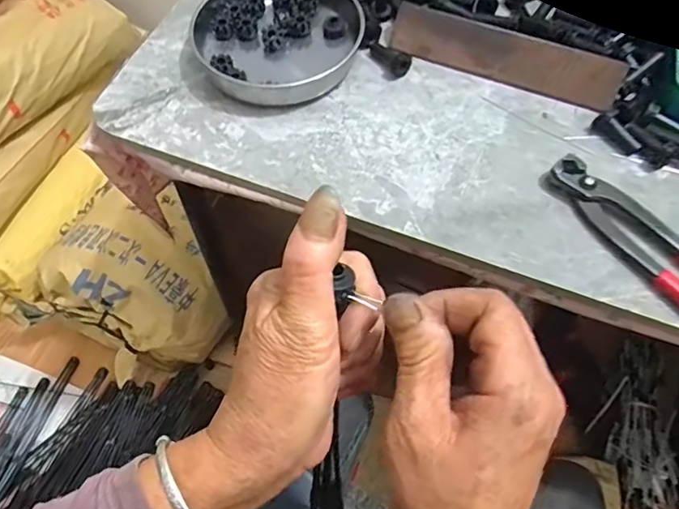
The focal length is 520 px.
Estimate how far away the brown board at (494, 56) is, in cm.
42.3
